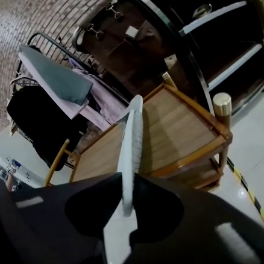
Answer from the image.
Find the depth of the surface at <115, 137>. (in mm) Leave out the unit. 355
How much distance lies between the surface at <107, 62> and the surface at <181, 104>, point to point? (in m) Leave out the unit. 0.345
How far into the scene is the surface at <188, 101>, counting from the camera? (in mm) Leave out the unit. 172
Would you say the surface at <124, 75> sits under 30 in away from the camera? yep
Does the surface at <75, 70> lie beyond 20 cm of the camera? yep
